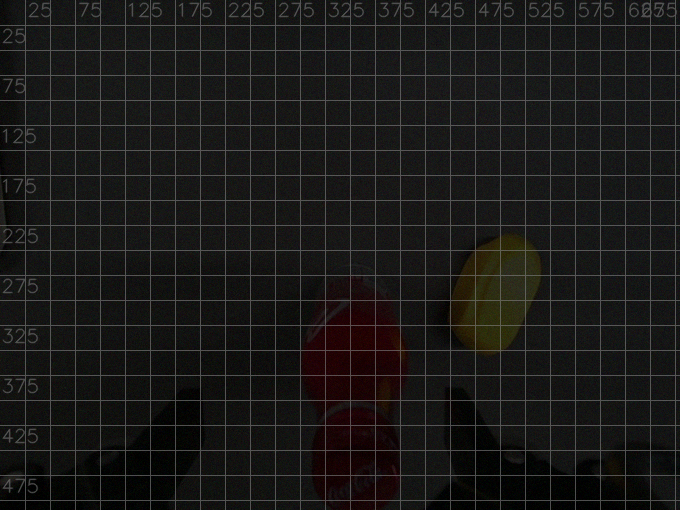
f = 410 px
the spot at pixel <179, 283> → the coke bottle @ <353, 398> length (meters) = 0.195
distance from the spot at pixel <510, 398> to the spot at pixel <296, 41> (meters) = 0.299
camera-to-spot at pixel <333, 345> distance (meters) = 0.169
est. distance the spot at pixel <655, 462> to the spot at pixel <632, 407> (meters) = 0.054
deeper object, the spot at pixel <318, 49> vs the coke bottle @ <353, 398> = spot at pixel <318, 49>
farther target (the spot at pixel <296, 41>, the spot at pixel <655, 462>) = spot at pixel <655, 462>
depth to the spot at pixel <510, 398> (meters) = 0.313
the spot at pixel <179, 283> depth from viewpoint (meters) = 0.291
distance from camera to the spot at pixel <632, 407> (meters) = 0.316
